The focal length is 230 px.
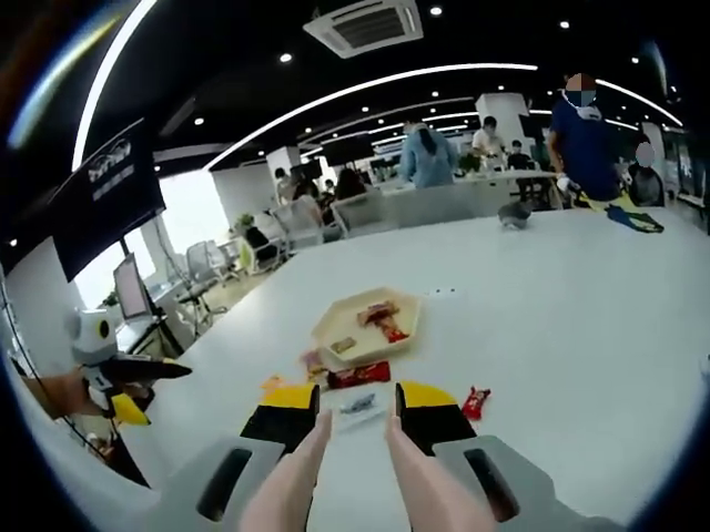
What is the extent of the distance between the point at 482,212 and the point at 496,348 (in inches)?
36.56

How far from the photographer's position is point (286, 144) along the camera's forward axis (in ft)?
18.201

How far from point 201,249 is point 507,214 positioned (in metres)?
3.048

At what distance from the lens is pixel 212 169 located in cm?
465.7

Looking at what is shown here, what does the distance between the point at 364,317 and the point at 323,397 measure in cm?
18.1

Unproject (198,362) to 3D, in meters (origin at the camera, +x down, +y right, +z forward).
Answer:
(0.231, -0.423, 0.477)

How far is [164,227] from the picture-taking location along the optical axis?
3.517 m

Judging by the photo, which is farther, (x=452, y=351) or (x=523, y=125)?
(x=523, y=125)

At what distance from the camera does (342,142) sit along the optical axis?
2.549 metres

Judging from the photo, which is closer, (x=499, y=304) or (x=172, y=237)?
(x=499, y=304)

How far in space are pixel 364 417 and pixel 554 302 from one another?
0.398 metres

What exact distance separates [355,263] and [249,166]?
21.237 ft

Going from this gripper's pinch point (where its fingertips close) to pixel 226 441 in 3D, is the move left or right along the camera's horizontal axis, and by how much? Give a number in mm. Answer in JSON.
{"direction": "left", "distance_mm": 51}

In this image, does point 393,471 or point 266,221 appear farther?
point 266,221

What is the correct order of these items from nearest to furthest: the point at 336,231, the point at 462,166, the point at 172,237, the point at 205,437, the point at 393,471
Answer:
the point at 393,471 → the point at 205,437 → the point at 336,231 → the point at 462,166 → the point at 172,237

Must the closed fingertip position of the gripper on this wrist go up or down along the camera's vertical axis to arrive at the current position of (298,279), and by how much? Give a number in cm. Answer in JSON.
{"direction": "up", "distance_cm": 3.7}

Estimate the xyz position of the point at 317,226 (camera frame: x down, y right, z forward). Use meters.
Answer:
(-0.454, -0.391, 2.152)

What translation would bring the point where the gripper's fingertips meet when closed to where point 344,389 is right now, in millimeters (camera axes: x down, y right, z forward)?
(119, -34, 199)

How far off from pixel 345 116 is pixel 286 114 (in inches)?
83.95

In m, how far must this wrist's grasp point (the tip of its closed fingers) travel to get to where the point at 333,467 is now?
0.195

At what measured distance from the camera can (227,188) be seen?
16.498ft

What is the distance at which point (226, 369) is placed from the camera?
1.409 ft

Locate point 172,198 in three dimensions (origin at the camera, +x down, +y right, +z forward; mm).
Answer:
(-1639, -4029, 3668)

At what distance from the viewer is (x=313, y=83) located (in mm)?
2922

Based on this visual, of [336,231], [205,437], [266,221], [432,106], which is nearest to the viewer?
[205,437]

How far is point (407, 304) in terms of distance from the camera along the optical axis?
46.0 centimetres

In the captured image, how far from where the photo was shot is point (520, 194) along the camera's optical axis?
340.8cm
